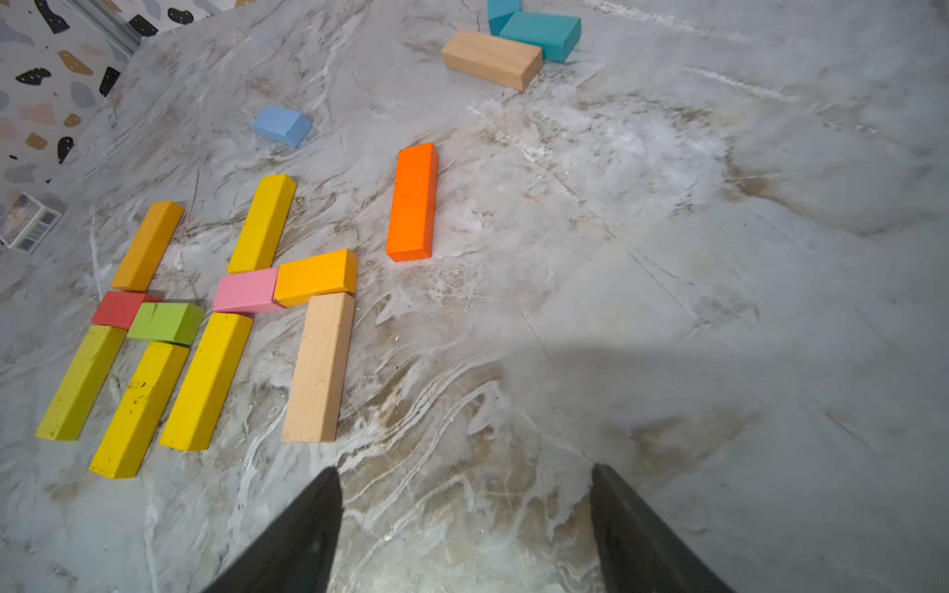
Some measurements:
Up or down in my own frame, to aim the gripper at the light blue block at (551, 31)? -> Up.
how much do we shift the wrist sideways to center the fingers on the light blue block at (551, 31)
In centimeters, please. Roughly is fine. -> 6 cm to the right.
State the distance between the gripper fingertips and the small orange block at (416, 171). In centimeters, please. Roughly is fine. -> Approximately 21 cm.
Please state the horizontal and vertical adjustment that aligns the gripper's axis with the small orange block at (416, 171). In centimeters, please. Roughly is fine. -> 4 cm to the left; 5 cm up.
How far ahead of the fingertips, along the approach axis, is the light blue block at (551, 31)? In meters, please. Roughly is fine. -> Approximately 0.26 m.
